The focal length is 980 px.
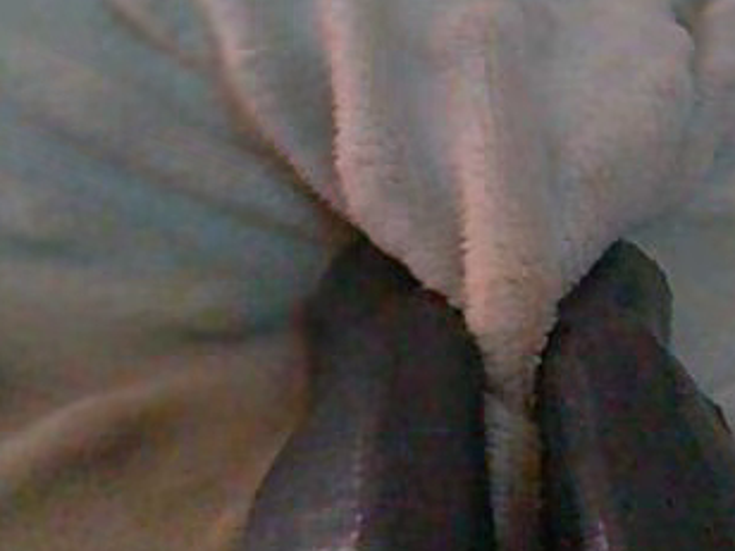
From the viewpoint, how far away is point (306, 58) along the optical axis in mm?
93

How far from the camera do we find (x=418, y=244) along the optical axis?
8.3cm

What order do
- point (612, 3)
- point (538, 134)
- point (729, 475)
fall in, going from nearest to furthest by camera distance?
point (729, 475)
point (538, 134)
point (612, 3)

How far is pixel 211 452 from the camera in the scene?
93 millimetres

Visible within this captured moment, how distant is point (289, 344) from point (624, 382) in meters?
0.04

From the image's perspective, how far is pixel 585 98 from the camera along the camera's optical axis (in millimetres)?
98

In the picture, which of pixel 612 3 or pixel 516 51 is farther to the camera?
pixel 612 3

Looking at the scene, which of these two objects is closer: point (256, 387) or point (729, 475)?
point (729, 475)

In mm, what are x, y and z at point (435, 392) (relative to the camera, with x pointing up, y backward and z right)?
(-8, -70, 5)

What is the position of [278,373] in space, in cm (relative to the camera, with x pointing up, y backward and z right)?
(-1.0, -9.5, -0.8)

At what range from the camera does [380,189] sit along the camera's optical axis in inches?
3.35

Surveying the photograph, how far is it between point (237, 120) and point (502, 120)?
0.088 ft

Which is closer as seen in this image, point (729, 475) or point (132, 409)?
point (729, 475)

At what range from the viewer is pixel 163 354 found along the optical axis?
0.316 feet

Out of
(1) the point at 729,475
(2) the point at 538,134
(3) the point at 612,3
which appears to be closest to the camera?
(1) the point at 729,475

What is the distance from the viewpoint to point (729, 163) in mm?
117

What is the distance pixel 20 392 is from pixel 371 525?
0.04 meters

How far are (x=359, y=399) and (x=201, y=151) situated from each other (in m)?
0.04

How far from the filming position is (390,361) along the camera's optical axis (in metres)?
0.07

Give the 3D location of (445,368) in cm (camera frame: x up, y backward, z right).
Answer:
(-0.7, -7.3, 0.6)

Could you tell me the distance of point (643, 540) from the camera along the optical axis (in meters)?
0.06
